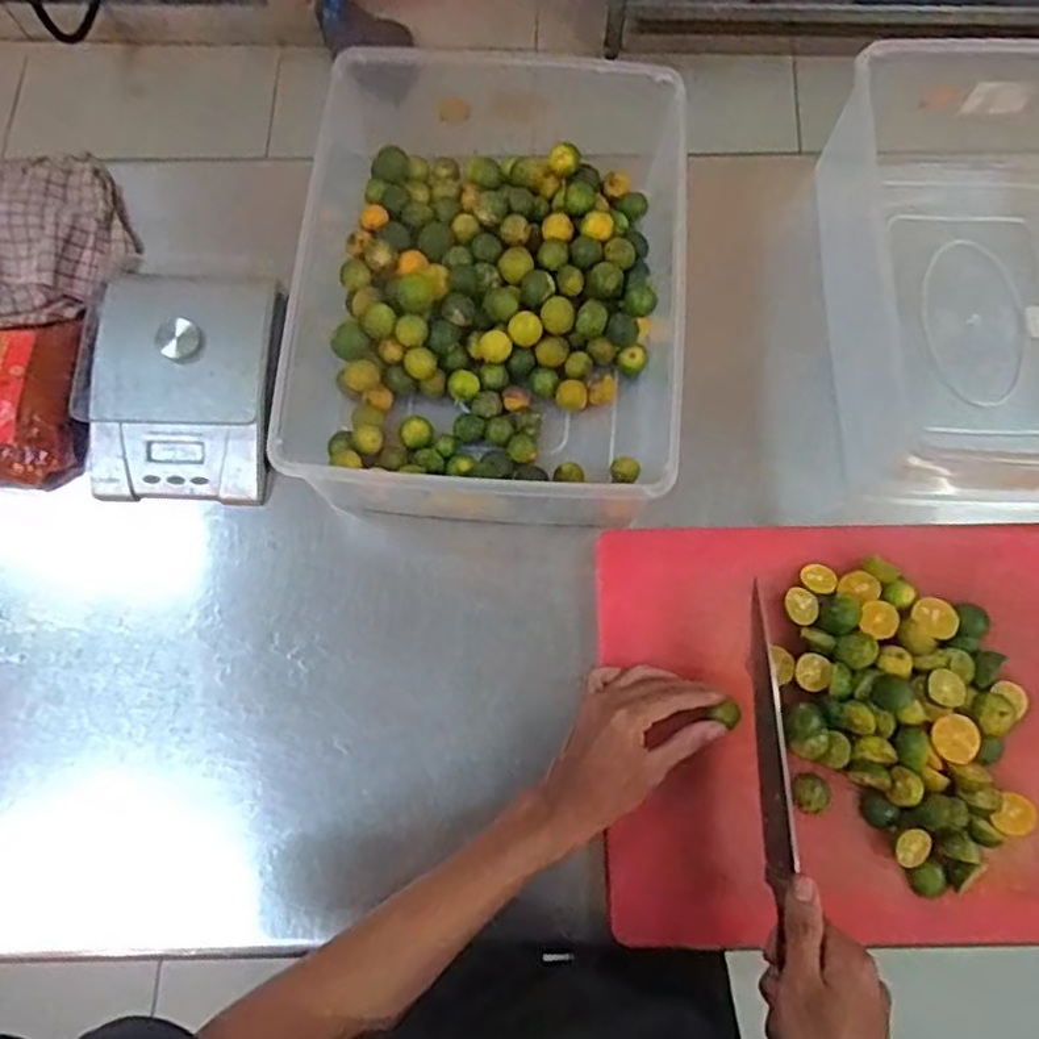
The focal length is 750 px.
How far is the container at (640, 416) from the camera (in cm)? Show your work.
Endpoints: (476, 51), (476, 521)
Actual span ≈ 38.4 cm
Apparent span = 521 − 51 = 470 px
Distance from the camera = focal length × actual span / apparent span = 750 × 38.4 / 470 = 61.3 cm
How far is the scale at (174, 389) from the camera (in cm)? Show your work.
Endpoints: (186, 276), (186, 499)
Actual span ≈ 18.5 cm
Apparent span = 499 − 276 = 223 px
Distance from the camera = focal length × actual span / apparent span = 750 × 18.5 / 223 = 62.2 cm
